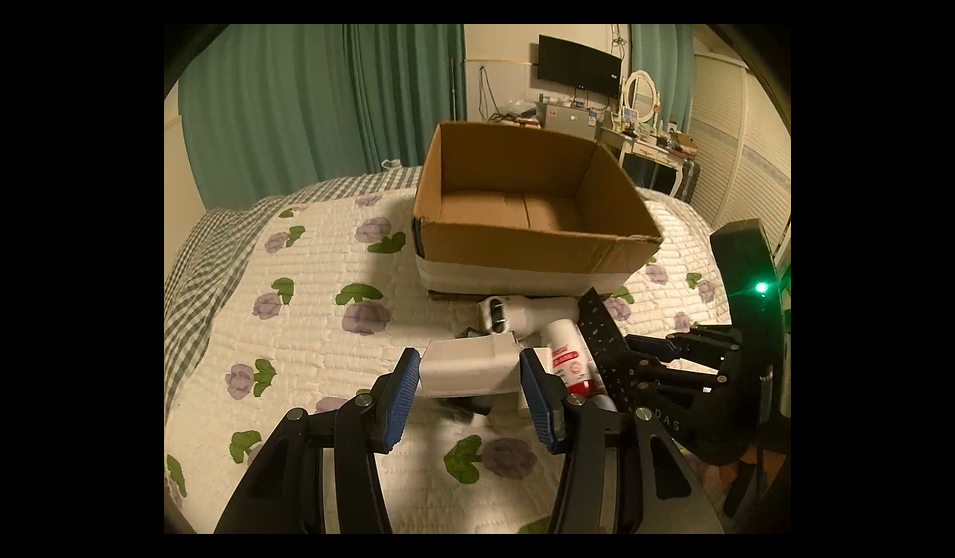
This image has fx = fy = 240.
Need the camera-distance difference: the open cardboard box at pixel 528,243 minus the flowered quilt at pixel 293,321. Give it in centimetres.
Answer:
roughly -4.9 cm
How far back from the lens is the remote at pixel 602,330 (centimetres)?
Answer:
roughly 19.3 cm
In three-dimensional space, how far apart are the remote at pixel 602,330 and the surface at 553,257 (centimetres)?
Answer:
roughly 8.5 cm
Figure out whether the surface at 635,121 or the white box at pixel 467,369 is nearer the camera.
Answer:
the white box at pixel 467,369
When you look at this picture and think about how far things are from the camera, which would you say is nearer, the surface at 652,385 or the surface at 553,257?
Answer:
the surface at 652,385
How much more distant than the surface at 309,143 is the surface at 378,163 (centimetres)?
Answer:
roughly 86.5 cm
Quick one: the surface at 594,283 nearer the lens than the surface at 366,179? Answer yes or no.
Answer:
yes
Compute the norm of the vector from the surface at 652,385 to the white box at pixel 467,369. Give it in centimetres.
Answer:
roughly 11.3 cm
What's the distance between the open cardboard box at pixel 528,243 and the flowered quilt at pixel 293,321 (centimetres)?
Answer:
roughly 24.9 cm
